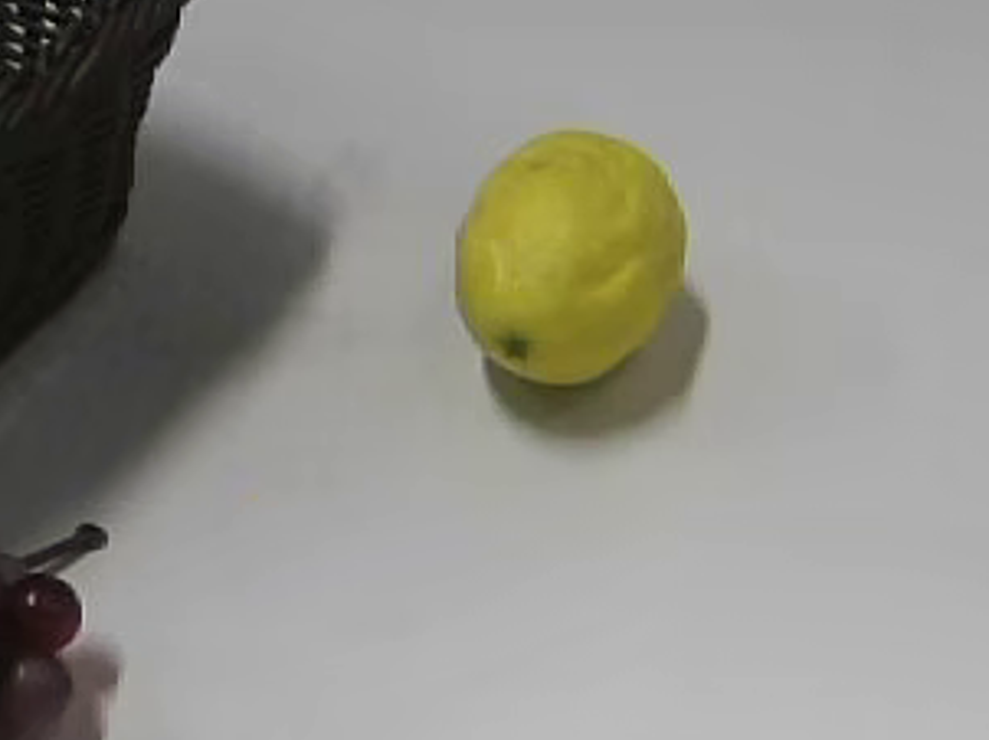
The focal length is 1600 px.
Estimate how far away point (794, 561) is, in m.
0.427
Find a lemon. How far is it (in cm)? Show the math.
Location: (571, 234)
Endpoints: (513, 371), (627, 143)
Apparent size = √((627 - 513)² + (371 - 143)²) = 255 px
Real size ≈ 7.0 cm
Distance from the camera = focal length · real size / apparent size = 1600 · 7.0 / 255 = 43.9 cm
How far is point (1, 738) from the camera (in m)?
0.368
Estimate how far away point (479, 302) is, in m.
0.424
